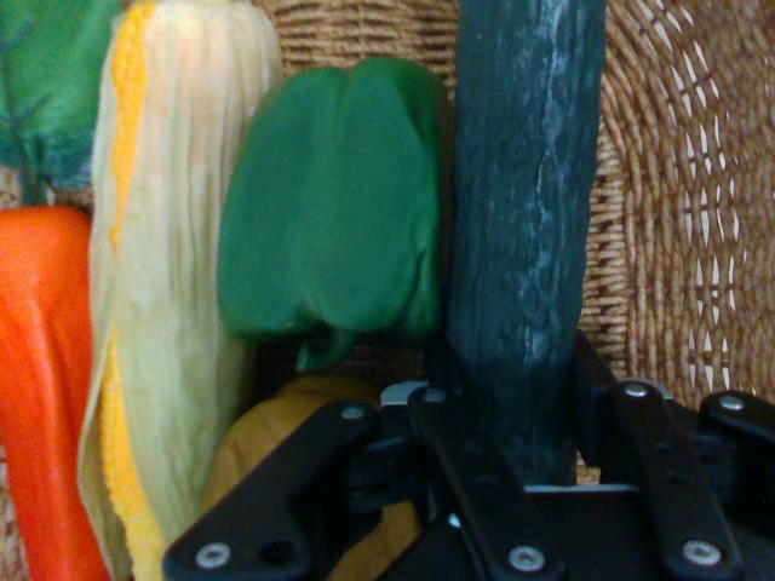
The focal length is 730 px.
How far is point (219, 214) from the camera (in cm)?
20.3
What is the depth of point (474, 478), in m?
0.12
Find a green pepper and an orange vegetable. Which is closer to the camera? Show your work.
Green pepper: at (334, 231), depth ≈ 17.8 cm
Orange vegetable: at (44, 400), depth ≈ 21.3 cm
Comparison: 17.8 < 21.3
Answer: green pepper
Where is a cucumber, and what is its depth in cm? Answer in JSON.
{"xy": [527, 241], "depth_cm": 16.3}
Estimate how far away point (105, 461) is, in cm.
20.3
